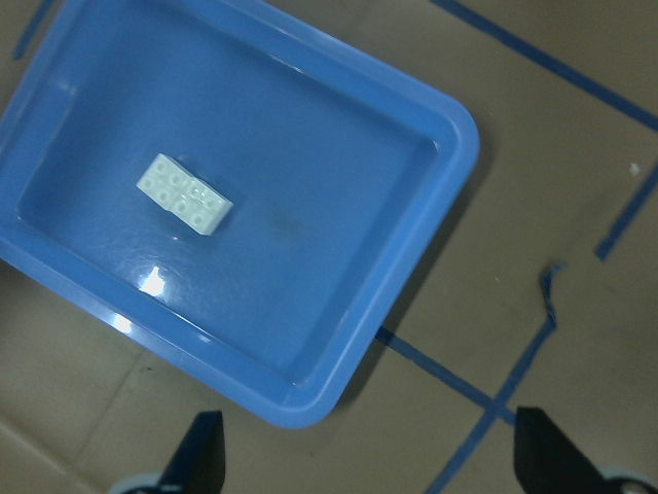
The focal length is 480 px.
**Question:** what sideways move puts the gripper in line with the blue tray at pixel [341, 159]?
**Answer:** left: 5 millimetres

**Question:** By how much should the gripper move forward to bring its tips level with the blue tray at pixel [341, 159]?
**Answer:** 219 millimetres

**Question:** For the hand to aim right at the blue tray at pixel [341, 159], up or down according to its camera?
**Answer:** up

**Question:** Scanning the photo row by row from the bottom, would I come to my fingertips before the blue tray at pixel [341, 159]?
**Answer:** yes

